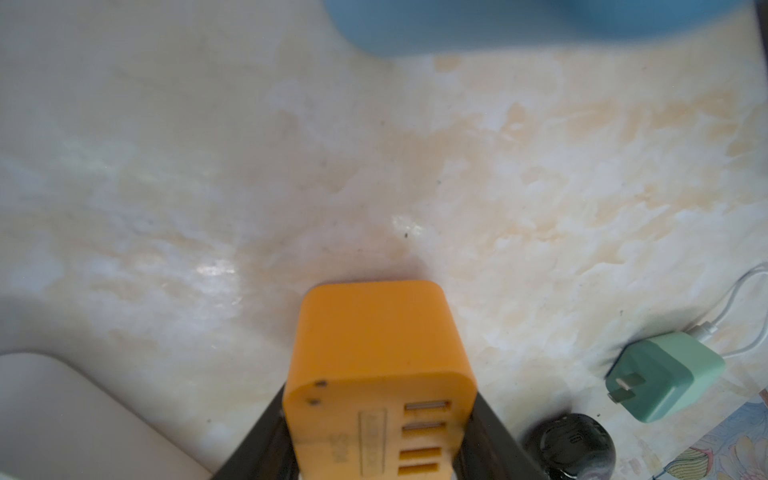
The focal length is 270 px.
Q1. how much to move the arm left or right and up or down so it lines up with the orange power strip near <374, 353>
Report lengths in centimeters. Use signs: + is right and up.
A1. [-0.2, 3.3]

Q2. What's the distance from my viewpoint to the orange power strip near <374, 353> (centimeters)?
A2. 6.6

